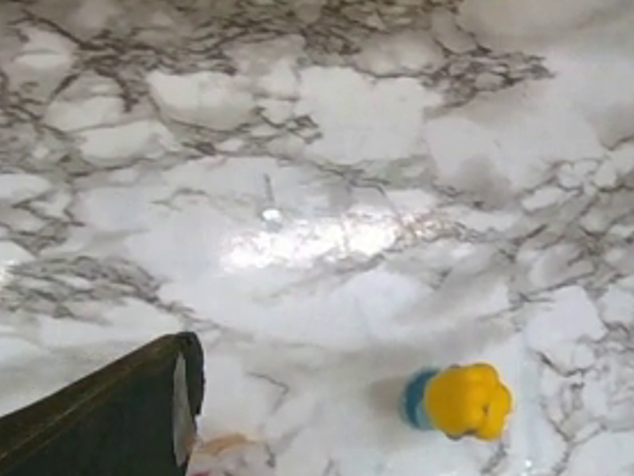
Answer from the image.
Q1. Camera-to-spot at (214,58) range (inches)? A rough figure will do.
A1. 14 in

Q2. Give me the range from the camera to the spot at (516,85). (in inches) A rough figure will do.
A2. 16 in

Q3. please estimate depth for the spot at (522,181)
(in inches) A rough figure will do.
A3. 16 in

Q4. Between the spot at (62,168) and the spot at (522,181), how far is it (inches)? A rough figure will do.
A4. 8 in

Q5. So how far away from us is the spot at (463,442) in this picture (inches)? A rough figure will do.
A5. 15 in

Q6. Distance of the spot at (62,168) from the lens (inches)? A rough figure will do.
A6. 14 in

